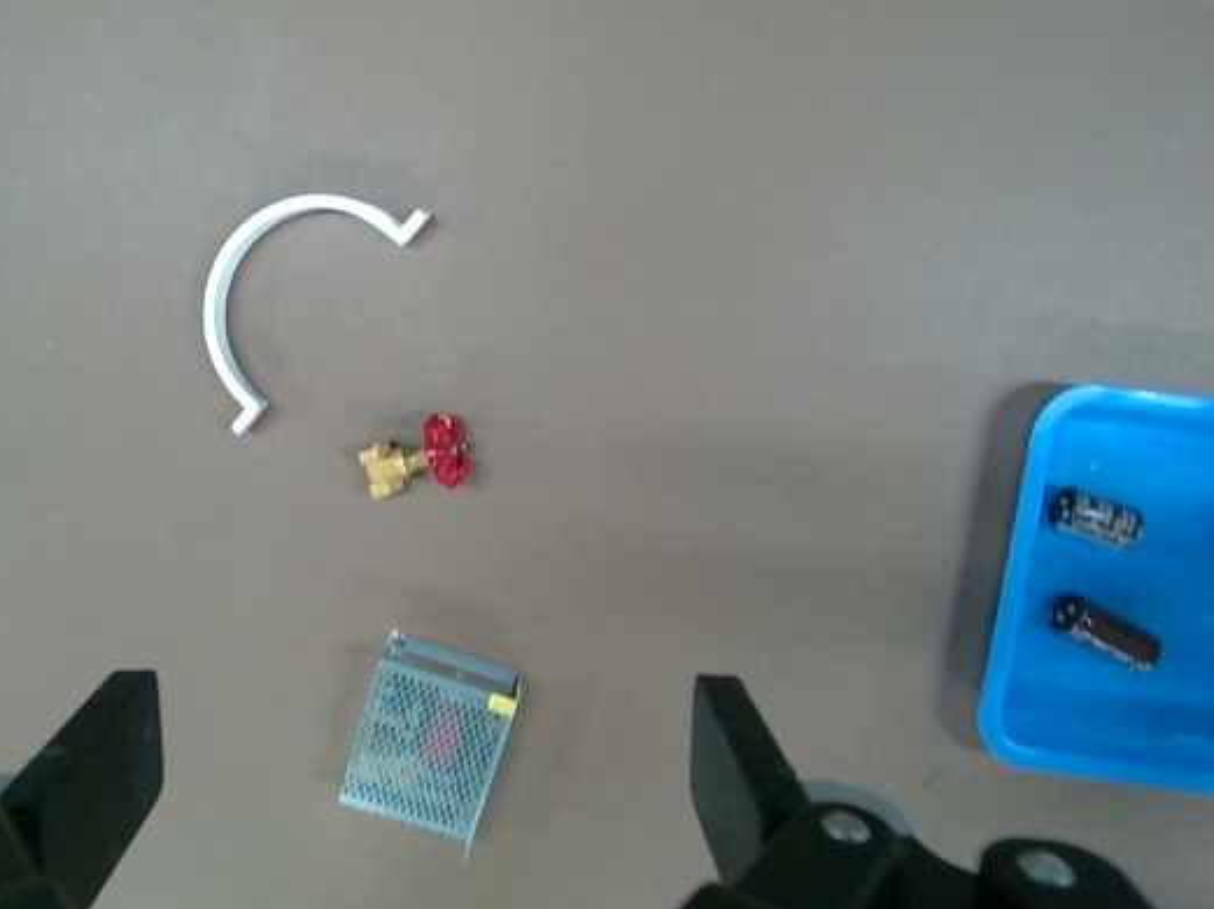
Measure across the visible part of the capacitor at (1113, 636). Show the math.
Physical size ~ 7.4 cm
Edges: (1054, 606), (1158, 659)
Size in the image = sqrt((1158 - 1054)**2 + (659 - 606)**2) = 117 px
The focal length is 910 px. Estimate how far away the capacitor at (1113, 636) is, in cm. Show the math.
Depth = focal length * physical size / size in the image = 910 * 7.4 / 117 = 57.6 cm
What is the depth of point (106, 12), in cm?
62.2
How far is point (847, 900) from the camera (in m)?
0.09
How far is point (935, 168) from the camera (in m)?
0.60
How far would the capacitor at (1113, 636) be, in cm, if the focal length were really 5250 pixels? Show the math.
Depth = focal length * physical size / size in the image = 5250 * 7.4 / 117 = 332.1 cm
